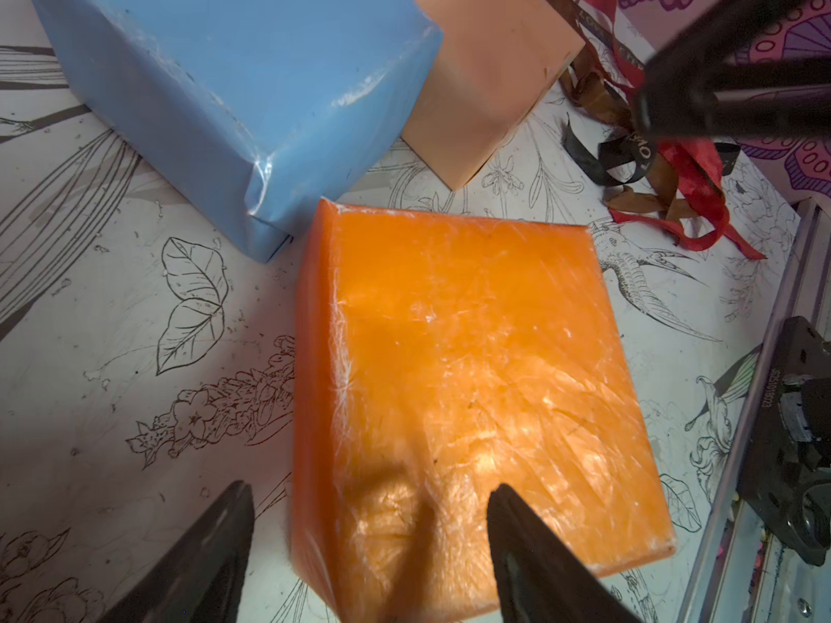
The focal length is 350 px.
### The bare orange gift box located at (464, 381) — how much sideways and how much up or down to line up (millimetres)? Positive means right and down.
+32, -10

### how far in front of the tool tip is the bare orange gift box located at (464, 381), along the approach
Measure in millimetres.
37

